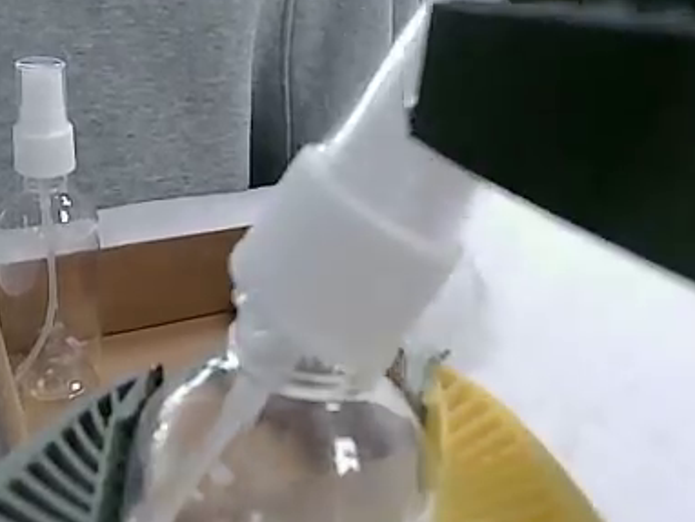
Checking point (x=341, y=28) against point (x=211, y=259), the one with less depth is point (x=211, y=259).
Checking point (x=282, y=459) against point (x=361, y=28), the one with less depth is point (x=282, y=459).
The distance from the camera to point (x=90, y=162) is forty-nine centimetres.
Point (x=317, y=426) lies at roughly thirteen centimetres from the camera.
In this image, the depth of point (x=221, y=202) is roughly fifty-four centimetres.
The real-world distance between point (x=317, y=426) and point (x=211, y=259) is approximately twenty-seven centimetres.
